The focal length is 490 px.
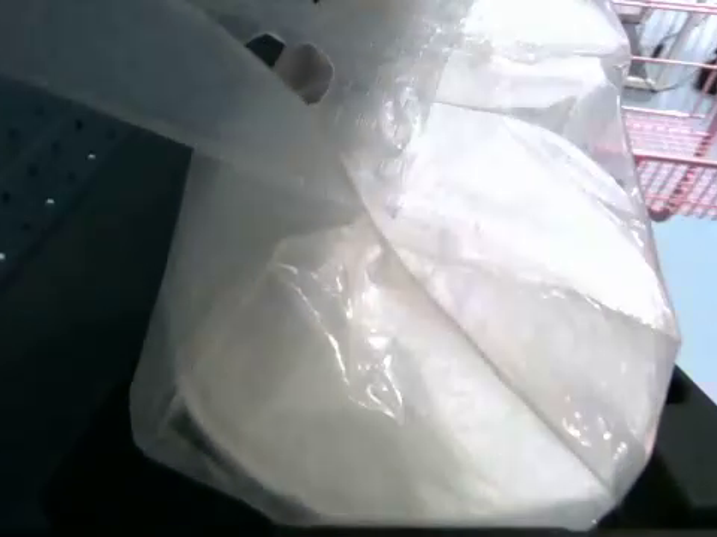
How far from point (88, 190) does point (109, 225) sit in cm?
4.3

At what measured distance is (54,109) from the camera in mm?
330

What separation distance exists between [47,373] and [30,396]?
0.014 metres

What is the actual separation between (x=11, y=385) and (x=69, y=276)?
0.243 ft

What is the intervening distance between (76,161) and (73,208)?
3.4 cm

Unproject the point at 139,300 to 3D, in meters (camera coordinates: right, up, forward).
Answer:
(-0.135, -0.020, 0.301)

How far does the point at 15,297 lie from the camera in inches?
11.48

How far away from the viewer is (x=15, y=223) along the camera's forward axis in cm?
30.5

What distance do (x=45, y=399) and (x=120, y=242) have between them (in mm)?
111

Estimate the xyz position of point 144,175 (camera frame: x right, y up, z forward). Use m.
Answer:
(-0.162, 0.070, 0.371)

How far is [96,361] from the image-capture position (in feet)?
0.904

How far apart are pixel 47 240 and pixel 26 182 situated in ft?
0.127

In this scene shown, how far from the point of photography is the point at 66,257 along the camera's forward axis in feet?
1.036

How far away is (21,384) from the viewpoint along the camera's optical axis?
26.2cm

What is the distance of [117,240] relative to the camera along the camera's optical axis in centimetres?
32.8

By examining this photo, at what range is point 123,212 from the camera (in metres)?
0.345

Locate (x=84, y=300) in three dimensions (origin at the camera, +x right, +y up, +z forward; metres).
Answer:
(-0.167, -0.020, 0.298)

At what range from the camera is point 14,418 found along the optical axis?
9.90 inches
